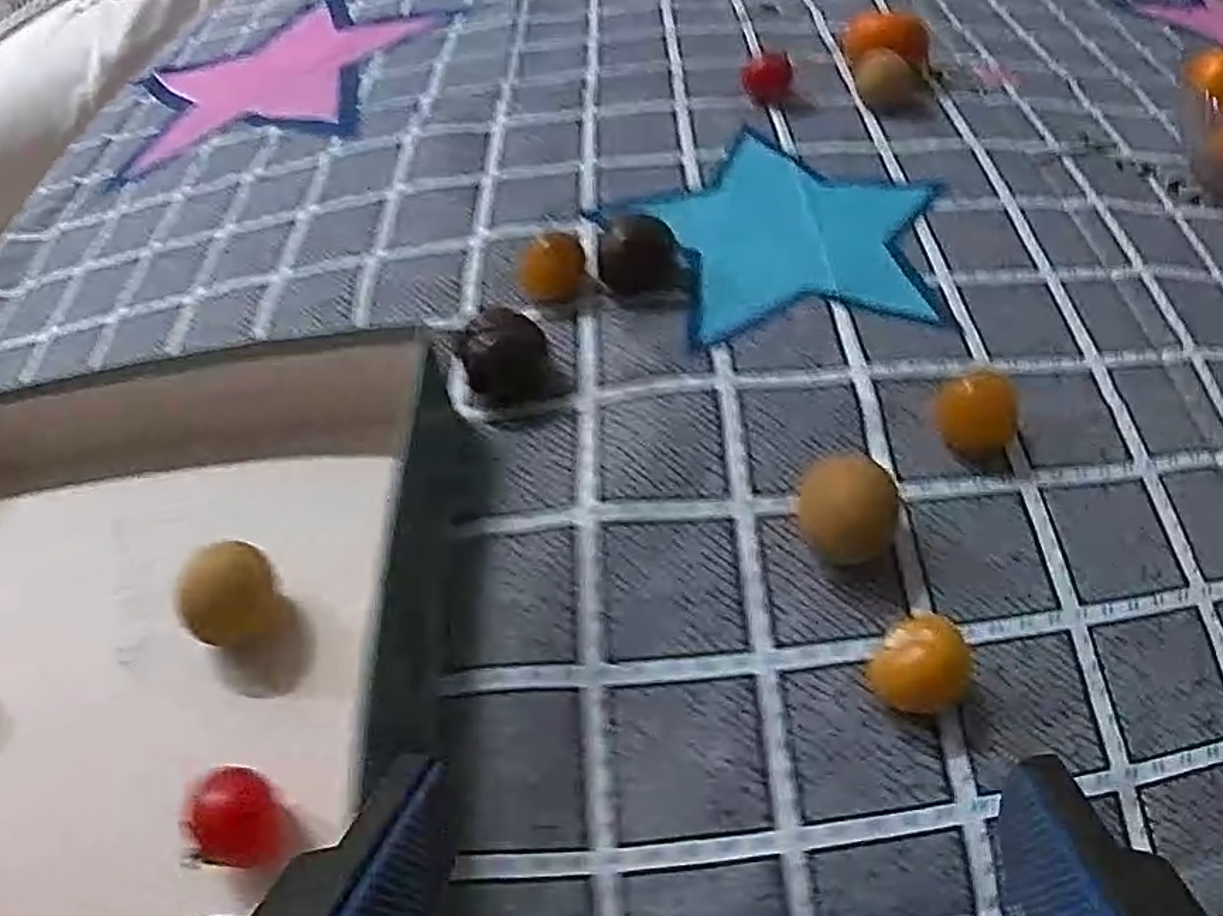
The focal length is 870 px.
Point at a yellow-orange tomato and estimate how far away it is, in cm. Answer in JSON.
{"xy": [915, 659], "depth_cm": 17.9}
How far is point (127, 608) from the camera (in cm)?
19.9
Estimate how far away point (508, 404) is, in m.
0.24
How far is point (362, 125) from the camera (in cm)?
34.3
